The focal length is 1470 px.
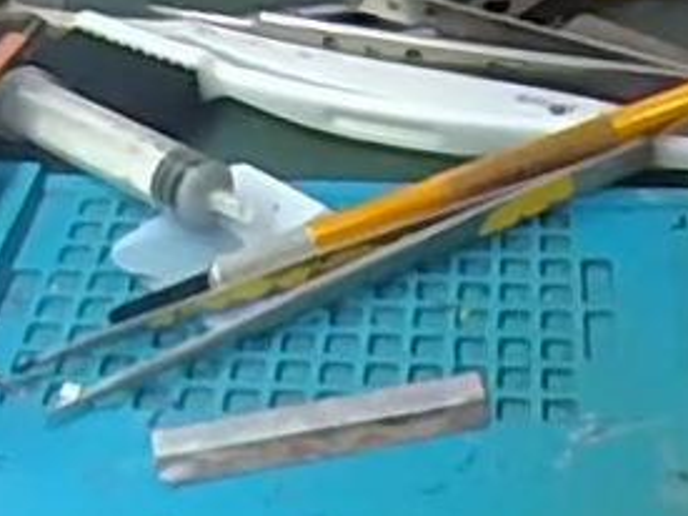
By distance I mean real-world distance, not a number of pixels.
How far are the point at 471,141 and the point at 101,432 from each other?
0.349 feet

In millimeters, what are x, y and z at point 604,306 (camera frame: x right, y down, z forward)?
(50, 9, 277)

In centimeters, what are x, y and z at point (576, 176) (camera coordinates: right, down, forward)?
(4.8, -1.7, 29.7)

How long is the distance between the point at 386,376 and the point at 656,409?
49 millimetres

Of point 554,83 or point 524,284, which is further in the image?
point 554,83

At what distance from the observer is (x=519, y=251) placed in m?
0.290

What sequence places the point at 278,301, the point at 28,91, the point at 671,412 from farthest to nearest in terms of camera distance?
the point at 28,91
the point at 278,301
the point at 671,412

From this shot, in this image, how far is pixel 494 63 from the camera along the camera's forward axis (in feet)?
1.094

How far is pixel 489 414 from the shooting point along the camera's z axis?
255mm

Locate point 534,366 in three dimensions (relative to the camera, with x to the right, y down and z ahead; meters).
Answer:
(0.034, 0.020, 0.265)

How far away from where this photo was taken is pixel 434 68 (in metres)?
0.338

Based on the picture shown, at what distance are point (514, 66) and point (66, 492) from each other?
146 mm

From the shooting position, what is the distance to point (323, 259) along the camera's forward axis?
11.08 inches

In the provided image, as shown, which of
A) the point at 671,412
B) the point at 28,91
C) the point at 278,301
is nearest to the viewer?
the point at 671,412

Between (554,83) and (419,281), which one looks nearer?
(419,281)

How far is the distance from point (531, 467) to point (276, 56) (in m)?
0.135

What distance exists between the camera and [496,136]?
31.4 centimetres

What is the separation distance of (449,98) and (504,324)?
77mm

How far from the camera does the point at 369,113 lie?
12.73 inches

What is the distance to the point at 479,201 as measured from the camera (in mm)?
290

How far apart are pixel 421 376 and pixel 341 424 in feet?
0.063

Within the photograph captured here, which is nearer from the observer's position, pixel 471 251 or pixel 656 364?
pixel 656 364

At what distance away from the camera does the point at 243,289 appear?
27.9 centimetres
